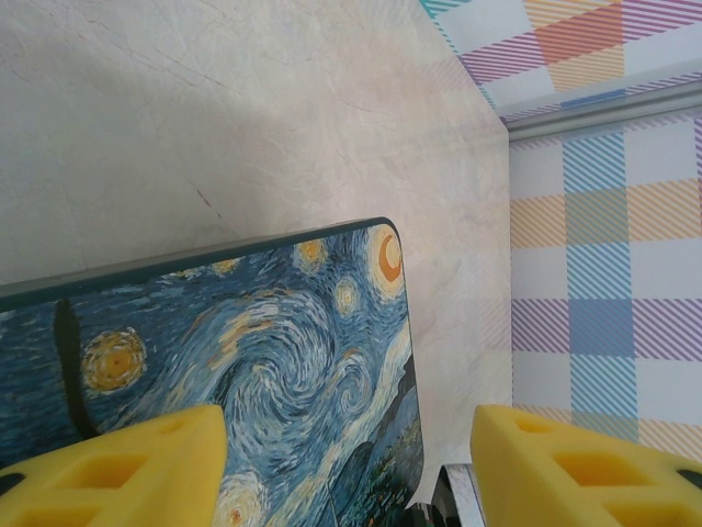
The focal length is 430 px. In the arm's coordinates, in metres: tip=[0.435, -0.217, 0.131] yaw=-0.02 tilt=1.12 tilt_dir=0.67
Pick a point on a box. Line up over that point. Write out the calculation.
Box: at (330, 298)
Where the gripper would land: (235, 412)
Error right in the image ≈ 0.040 m
Error up in the image ≈ 0.032 m
Image right, in the arm's axes = (cos(yaw), sin(yaw)) = (cos(-0.02), sin(-0.02)) = (1.000, -0.020)
Image up, in the arm's axes = (-sin(yaw), cos(yaw)) = (0.020, 1.000)
Move = error right * image right + error up * image up = 0.040 * (1.000, -0.020) + 0.032 * (0.020, 1.000) = (0.041, 0.031) m
New position = tip + move = (0.435, -0.217) + (0.041, 0.031) = (0.476, -0.186) m
Distance to move = sqrt(0.041^2 + 0.031^2) = 0.051 m
Lined up to begin with (within 0.02 m)? 0.051 >= 0.02, so no
